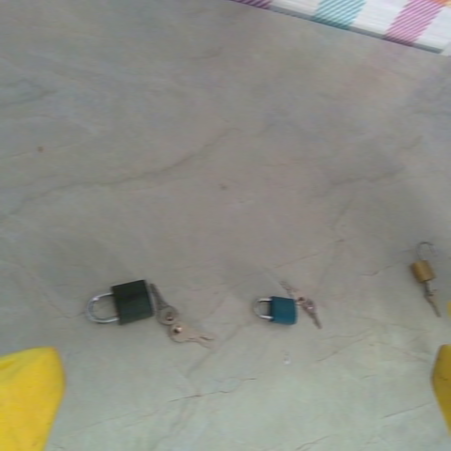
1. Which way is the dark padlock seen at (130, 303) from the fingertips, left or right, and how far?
92 mm left
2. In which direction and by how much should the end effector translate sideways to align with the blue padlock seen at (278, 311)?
32 mm right
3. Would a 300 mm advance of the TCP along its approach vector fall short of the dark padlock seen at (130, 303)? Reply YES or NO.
NO
